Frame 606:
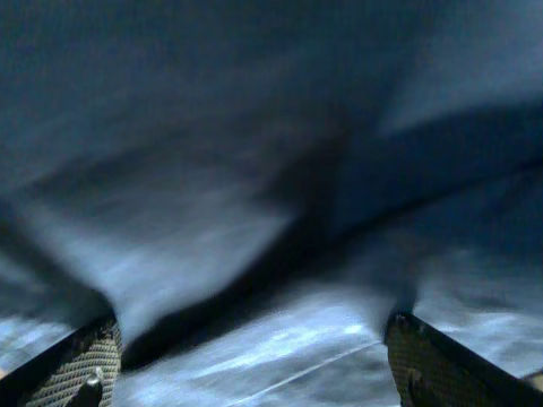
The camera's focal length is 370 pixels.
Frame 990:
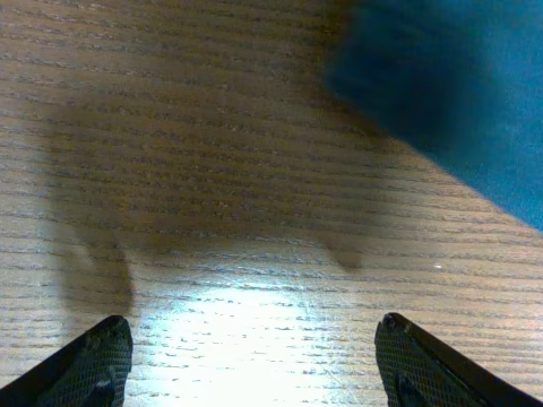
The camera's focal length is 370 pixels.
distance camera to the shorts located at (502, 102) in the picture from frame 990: 11 centimetres
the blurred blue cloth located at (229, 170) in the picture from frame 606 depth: 7 centimetres
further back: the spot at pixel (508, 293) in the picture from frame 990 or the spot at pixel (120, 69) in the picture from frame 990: the spot at pixel (508, 293) in the picture from frame 990
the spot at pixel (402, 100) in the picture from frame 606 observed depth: 7 centimetres
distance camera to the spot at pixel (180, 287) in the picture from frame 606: 9 centimetres
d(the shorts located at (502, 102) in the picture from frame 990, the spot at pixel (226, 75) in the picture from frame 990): 8 centimetres
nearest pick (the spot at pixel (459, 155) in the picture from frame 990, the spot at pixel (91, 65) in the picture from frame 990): the spot at pixel (91, 65) in the picture from frame 990
